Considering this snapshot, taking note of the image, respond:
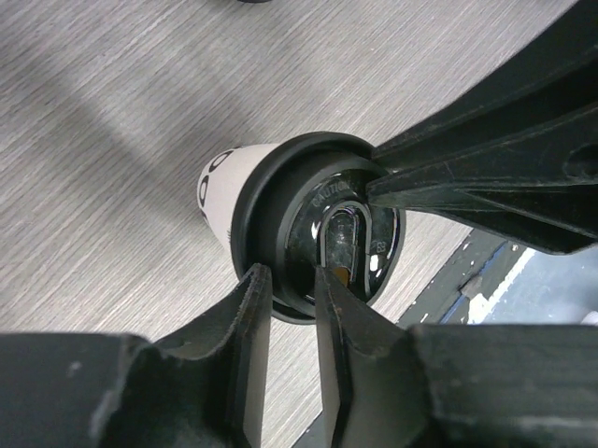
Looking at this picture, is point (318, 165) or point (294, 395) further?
point (294, 395)

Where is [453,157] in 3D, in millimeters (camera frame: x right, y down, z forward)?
(52, -23, 123)

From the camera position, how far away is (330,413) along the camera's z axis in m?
0.091

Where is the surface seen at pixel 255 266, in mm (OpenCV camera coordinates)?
(-17, 15, 138)

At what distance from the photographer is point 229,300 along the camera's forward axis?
0.103 m

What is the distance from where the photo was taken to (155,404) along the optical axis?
40mm

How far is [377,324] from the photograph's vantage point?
8.5 cm

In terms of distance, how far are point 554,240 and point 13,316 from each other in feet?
0.889

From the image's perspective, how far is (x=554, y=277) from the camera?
534 mm

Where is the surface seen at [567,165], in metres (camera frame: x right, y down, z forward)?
(0.069, -0.016, 0.094)

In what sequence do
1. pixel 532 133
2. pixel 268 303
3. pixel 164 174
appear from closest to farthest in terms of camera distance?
1. pixel 532 133
2. pixel 268 303
3. pixel 164 174

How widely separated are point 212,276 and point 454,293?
290mm

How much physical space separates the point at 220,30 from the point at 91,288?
0.580 feet

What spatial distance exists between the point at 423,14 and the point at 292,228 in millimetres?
257

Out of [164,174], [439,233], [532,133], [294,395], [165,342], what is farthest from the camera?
[439,233]

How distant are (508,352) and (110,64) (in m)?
0.229

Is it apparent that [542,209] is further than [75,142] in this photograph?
No

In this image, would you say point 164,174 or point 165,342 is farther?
point 164,174

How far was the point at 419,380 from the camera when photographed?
0.121 feet

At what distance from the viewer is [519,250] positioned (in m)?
0.465

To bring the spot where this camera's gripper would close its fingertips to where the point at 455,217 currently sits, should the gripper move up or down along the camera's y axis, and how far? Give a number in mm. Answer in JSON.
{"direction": "up", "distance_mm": 22}

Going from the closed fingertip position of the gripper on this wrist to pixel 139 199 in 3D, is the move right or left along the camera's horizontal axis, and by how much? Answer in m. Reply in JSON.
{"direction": "left", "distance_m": 0.095}

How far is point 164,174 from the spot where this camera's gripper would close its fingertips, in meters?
0.123

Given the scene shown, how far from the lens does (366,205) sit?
0.517 ft

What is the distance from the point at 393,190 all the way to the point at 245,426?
96 millimetres

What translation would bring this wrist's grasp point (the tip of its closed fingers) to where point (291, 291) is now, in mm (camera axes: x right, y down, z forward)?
(0, 8, -3)

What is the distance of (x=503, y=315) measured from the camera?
48.5cm
